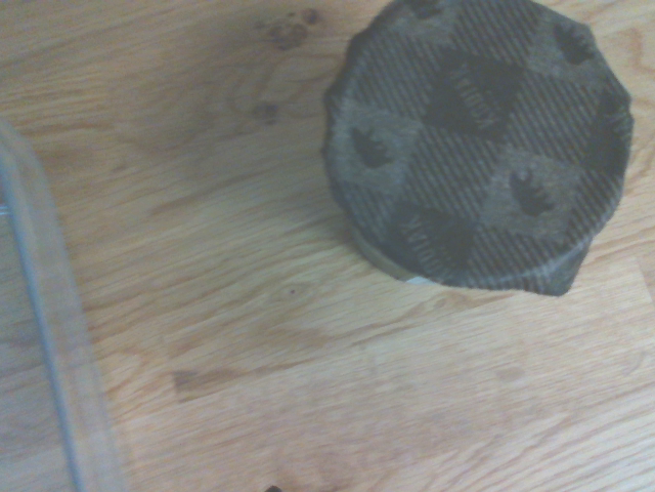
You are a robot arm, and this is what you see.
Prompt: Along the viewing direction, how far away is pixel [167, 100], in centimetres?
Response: 28.3

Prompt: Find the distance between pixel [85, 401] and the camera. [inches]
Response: 9.4

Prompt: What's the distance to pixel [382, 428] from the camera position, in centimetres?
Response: 26.2

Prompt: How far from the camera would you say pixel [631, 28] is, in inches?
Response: 11.9

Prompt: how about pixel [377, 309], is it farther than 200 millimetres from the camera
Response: yes

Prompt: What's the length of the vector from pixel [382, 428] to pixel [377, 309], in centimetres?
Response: 5.0

